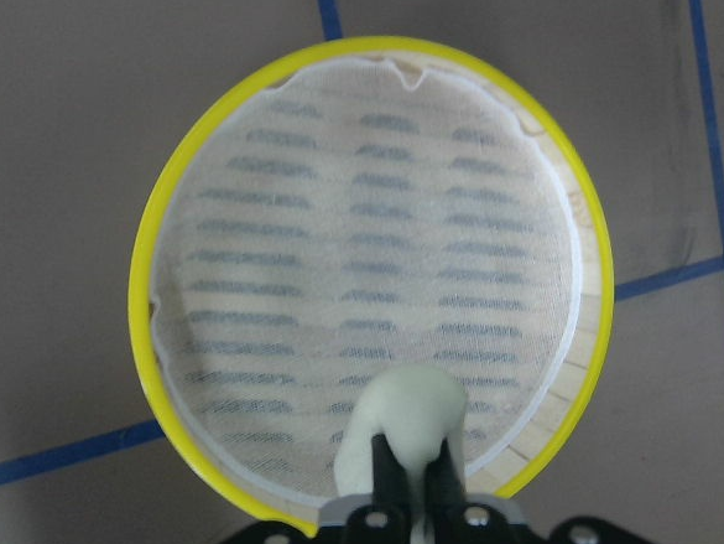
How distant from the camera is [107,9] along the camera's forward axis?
265 millimetres

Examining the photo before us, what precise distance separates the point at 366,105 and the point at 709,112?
24.3 cm

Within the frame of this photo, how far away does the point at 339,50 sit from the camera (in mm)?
239

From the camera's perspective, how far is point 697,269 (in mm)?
369

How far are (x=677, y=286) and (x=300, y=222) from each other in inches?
9.91

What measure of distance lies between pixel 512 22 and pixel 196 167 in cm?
19.9

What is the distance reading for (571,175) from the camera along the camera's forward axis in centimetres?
27.2

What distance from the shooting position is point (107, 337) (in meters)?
0.27

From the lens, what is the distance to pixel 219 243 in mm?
262

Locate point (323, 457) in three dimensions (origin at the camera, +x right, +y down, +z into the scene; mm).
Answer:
(-18, 89, 275)

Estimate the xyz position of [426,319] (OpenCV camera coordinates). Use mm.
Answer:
(33, 24, 292)

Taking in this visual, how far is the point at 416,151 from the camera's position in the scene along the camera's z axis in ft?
0.93

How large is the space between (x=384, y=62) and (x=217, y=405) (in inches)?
6.83

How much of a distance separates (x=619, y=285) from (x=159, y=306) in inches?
10.54

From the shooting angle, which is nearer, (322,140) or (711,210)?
(322,140)

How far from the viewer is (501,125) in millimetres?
280

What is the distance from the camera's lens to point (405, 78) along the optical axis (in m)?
0.27

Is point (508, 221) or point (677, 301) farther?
point (677, 301)

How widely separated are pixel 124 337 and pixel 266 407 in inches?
2.99

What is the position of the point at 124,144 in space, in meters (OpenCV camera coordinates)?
(-0.112, -0.060, 0.270)
